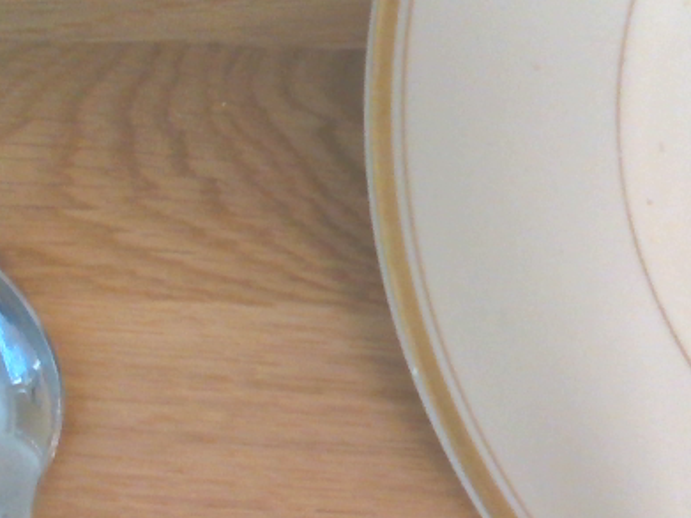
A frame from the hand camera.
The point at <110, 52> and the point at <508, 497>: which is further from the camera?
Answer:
The point at <110, 52>.
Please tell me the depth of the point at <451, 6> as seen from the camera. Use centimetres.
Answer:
18.6 centimetres.
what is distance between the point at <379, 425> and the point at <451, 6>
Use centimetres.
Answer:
7.7 centimetres.
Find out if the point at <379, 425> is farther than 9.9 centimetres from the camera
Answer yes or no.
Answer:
Yes.
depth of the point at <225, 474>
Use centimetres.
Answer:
19.8 centimetres.
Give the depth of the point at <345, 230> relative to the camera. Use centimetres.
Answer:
20.4 centimetres.
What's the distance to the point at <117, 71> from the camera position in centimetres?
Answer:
20.8 centimetres.
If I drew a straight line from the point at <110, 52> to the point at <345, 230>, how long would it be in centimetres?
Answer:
5.8 centimetres.
